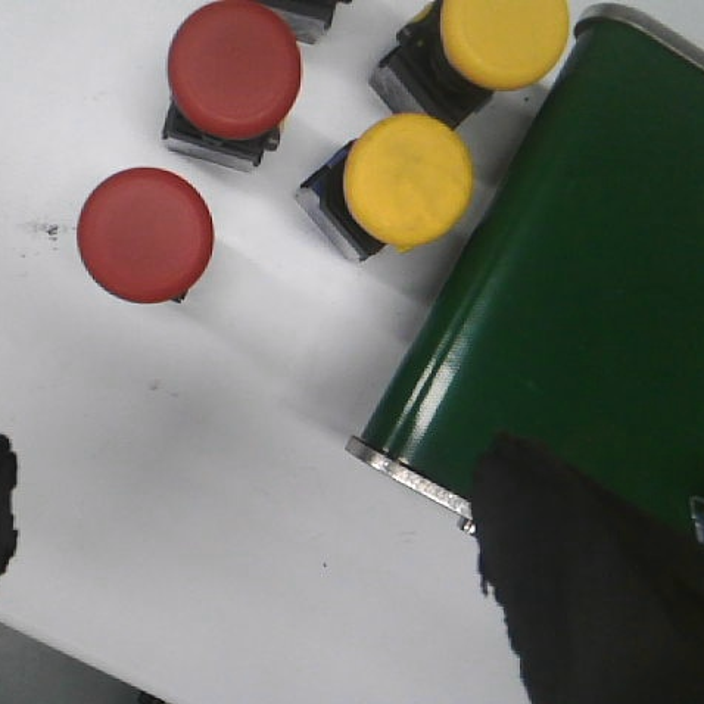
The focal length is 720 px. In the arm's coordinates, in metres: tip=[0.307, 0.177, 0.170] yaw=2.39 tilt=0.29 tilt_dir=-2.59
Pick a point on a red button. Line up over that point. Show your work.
Red button: at (234, 62)
Where the gripper would land: (204, 375)
Gap right in the picture ≈ 0.003 m
Gap up in the picture ≈ 0.098 m
Picture right, in the arm's axes = (cos(yaw), sin(yaw)) = (cos(2.39), sin(2.39)) = (-0.731, 0.683)
Picture up, in the arm's axes = (-sin(yaw), cos(yaw)) = (-0.683, -0.731)
Move = gap right × picture right + gap up × picture up = 0.003 × (-0.731, 0.683) + 0.098 × (-0.683, -0.731) = (-0.069, -0.070) m
Goal = tip + move = (0.307, 0.177) + (-0.069, -0.070) = (0.238, 0.107) m
Length of the move = √((-0.069)² + (-0.070)²) = 0.098 m
Lined up before the move (within 0.02 m)? 0.098 ≥ 0.02, so no
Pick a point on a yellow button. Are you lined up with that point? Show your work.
Yellow button: at (407, 170)
Where the gripper would land: (204, 375)
Gap right in the picture ≈ 0.053 m
Gap up in the picture ≈ 0.071 m
Picture right, in the arm's axes = (cos(yaw), sin(yaw)) = (cos(2.39), sin(2.39)) = (-0.731, 0.683)
Picture up, in the arm's axes = (-sin(yaw), cos(yaw)) = (-0.683, -0.731)
Move = gap right × picture right + gap up × picture up = 0.053 × (-0.731, 0.683) + 0.071 × (-0.683, -0.731) = (-0.087, -0.016) m
Goal = tip + move = (0.307, 0.177) + (-0.087, -0.016) = (0.220, 0.161) m
Length of the move = √((-0.087)² + (-0.016)²) = 0.088 m
Lined up (within 0.02 m)? 0.088 ≥ 0.02, so no
